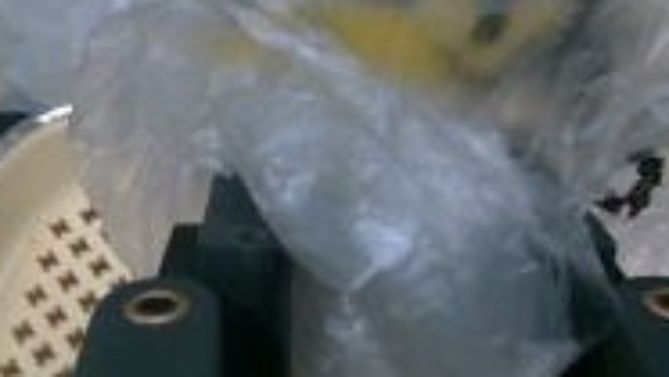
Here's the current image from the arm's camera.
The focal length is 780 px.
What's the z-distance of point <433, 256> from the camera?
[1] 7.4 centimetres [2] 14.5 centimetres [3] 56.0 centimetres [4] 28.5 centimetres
[1]
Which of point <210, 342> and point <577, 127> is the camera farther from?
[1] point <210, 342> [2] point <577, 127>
[2]
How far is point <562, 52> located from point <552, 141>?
1.1 centimetres
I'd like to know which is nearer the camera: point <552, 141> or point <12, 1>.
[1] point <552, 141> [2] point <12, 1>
[1]
